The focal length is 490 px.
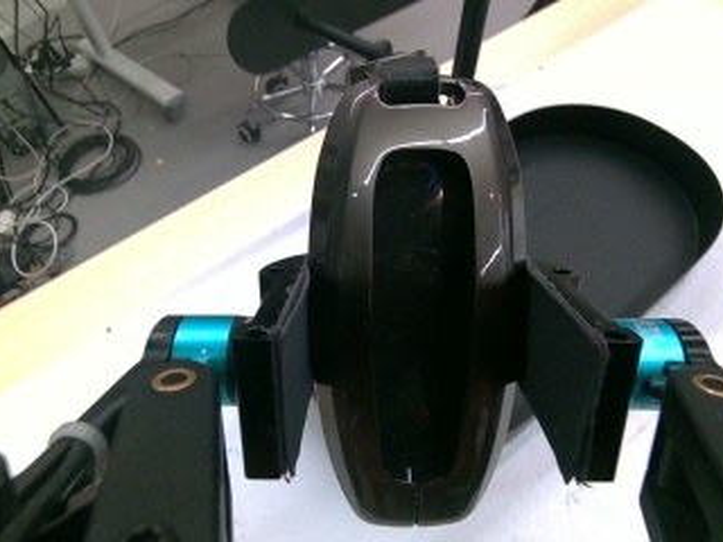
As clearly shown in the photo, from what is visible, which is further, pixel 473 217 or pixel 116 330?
pixel 116 330

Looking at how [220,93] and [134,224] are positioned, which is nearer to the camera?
[134,224]

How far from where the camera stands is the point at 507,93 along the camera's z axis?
41.0 centimetres

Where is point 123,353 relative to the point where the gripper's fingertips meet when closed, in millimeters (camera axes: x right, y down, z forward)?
(-156, 43, 185)

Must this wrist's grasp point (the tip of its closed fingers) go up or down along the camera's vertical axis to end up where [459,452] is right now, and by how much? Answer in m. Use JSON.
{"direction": "down", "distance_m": 0.024}

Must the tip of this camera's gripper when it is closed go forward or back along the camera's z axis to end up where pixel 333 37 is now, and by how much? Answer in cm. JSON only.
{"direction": "forward", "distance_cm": 3.9}

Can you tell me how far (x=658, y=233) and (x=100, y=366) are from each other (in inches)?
14.33

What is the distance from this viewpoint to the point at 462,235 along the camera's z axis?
0.260 feet

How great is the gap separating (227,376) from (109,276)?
0.316 m

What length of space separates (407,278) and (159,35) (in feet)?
6.441

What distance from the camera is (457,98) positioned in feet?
0.275

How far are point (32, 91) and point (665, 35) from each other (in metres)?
1.491

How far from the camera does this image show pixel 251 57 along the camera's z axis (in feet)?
0.496

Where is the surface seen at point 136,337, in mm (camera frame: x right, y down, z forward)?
(-139, 41, 304)

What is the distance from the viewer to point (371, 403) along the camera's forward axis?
0.274 feet

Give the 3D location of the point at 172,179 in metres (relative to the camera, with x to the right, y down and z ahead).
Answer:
(-0.503, -0.244, 1.312)

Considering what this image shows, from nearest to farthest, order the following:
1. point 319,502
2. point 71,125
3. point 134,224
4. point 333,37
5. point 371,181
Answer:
point 371,181 < point 333,37 < point 319,502 < point 134,224 < point 71,125

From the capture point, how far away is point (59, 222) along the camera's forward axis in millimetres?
1246

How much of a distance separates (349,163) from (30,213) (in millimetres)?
1458

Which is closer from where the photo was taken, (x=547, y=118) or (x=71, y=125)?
(x=547, y=118)

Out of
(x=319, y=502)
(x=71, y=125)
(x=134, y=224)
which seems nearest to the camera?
(x=319, y=502)

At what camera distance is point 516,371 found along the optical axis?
8.5 centimetres

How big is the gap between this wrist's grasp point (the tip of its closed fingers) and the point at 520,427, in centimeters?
17.2

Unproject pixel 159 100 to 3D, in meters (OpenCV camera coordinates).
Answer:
(-0.585, -0.494, 1.419)

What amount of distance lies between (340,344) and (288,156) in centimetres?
35.3

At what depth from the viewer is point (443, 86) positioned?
0.277 feet

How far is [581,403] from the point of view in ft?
0.217
